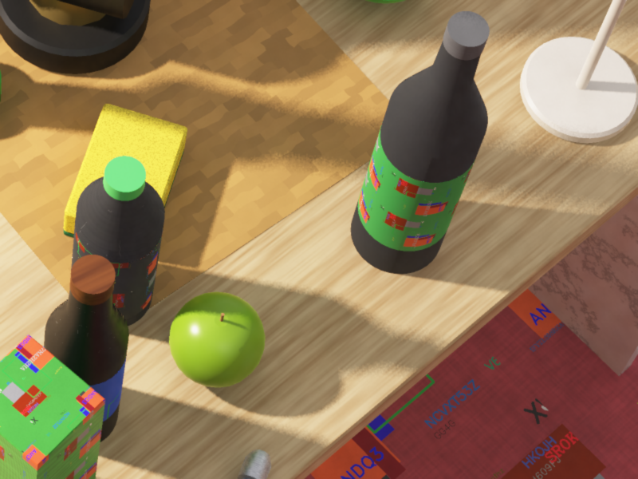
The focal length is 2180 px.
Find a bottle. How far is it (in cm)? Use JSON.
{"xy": [92, 334], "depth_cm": 151.3}
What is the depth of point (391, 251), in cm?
173.6
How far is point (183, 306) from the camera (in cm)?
167.1
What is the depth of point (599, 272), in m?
2.458
